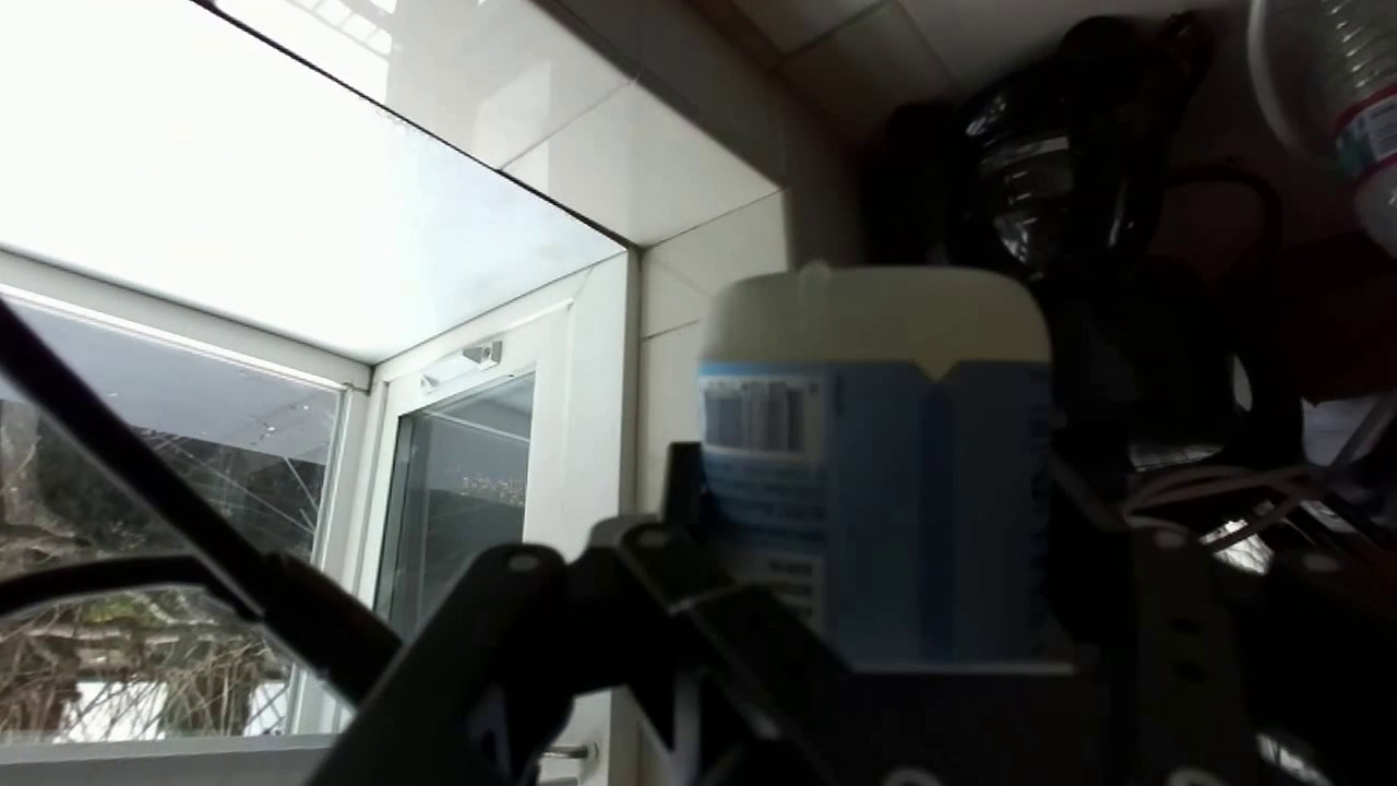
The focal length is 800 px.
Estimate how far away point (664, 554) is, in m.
0.12
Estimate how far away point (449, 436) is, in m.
0.68
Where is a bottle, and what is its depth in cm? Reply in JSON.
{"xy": [872, 438], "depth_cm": 12.7}
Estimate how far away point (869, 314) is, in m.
0.13
